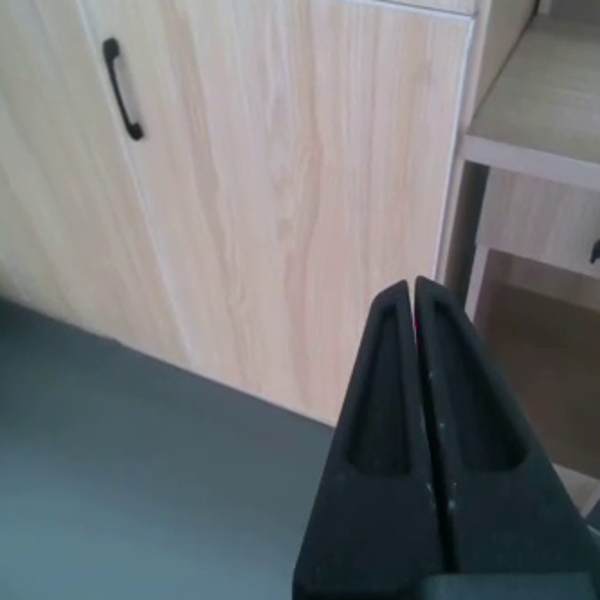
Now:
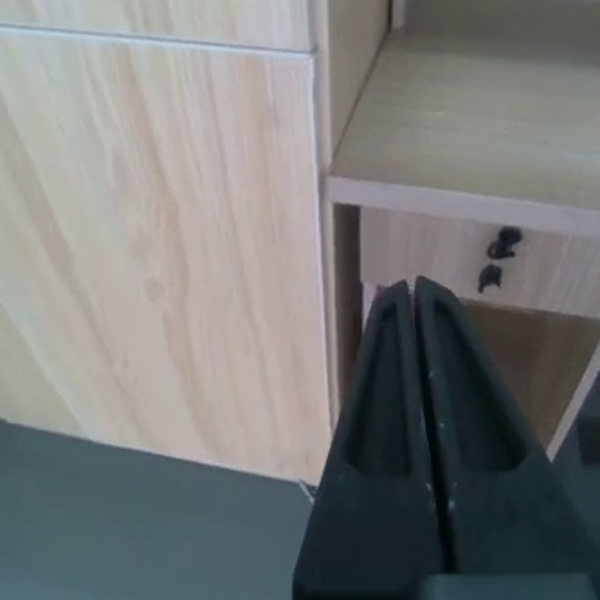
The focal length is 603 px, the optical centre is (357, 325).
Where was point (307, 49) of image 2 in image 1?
[470, 12]
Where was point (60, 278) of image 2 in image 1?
[203, 208]
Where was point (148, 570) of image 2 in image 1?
[228, 494]
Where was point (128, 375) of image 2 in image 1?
[242, 310]
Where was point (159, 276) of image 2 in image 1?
[291, 216]
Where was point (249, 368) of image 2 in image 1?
[354, 316]
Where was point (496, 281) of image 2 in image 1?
out of view
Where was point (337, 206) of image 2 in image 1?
[468, 164]
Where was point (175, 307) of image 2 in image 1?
[299, 247]
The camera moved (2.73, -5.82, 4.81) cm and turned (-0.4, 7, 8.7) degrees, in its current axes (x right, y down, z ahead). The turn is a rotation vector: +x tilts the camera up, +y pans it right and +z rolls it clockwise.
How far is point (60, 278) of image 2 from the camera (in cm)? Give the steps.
Match in image 1: (203, 208)
Lens distortion: small
Corrected for the turn = (203, 208) rotated by (0.4, -7, -8.7) degrees = (104, 230)
Parallax in y = 230 - 278 = -48 px
Pixels from centre = 230 - 325 = -95 px
Depth = (focal length · move down - pixels from centre · move ahead) / parallax = (603 · (-5.82) - (-95) · 4.81) / (-48) = (-3509.46 - (-456.95)) / (-48) = -3052.51 / (-48) = 63.6 cm
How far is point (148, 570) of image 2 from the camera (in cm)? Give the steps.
Match in image 1: (228, 494)
Lens distortion: small
Corrected for the turn = (228, 494) rotated by (0.4, -7, -8.7) degrees = (177, 519)
Parallax in y = 519 - 570 = -51 px
Pixels from centre = 519 - 325 = 194 px
Depth = (focal length · move down - pixels from centre · move ahead) / parallax = (603 · (-5.82) - 194 · 4.81) / (-51) = (-3509.46 - 933.14) / (-51) = -4442.6 / (-51) = 87.1 cm
